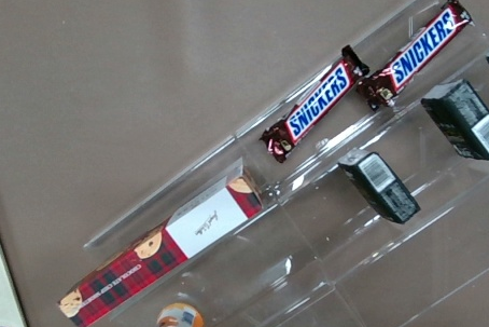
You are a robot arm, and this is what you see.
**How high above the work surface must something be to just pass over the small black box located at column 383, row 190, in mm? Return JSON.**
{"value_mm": 146}

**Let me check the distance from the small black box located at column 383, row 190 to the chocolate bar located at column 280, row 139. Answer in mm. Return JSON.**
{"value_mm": 140}

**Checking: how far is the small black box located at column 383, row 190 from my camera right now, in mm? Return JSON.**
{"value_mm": 373}

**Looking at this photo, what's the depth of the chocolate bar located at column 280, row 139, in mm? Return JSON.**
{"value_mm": 463}

